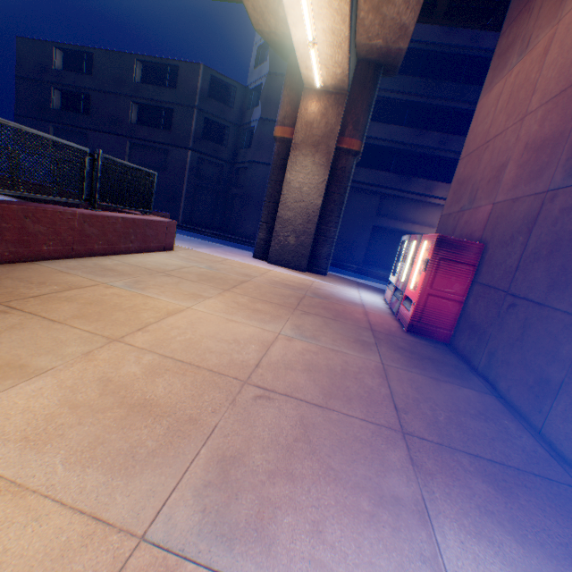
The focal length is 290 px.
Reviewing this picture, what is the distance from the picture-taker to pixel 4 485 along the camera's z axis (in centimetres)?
145

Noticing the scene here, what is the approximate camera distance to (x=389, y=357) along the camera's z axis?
4289mm

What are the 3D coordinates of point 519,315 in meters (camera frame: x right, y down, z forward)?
(3.16, 0.40, 3.87)

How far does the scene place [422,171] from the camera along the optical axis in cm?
2006

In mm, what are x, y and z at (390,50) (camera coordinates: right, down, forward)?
(2935, -6639, 8062)

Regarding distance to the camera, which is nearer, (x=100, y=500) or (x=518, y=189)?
(x=100, y=500)

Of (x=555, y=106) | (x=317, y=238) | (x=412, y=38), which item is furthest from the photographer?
(x=412, y=38)

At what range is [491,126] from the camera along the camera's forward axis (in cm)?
641

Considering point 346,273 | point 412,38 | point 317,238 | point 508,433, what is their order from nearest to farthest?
point 508,433, point 317,238, point 346,273, point 412,38

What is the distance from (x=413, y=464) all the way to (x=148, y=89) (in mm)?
28493

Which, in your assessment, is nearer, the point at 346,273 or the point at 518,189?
the point at 518,189

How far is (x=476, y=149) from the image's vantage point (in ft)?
22.6

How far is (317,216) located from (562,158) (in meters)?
7.02

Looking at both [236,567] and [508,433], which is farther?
[508,433]

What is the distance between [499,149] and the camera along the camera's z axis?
5730 millimetres

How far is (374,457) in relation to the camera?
7.27ft

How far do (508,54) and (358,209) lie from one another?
47.5ft

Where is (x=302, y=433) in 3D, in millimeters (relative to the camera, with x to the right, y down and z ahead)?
(132, 1184, 2289)

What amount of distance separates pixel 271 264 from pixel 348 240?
1213 cm

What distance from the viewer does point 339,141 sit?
10078 mm

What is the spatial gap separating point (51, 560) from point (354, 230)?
21.6 metres

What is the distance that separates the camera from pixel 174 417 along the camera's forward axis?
2.15 metres

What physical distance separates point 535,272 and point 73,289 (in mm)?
6410
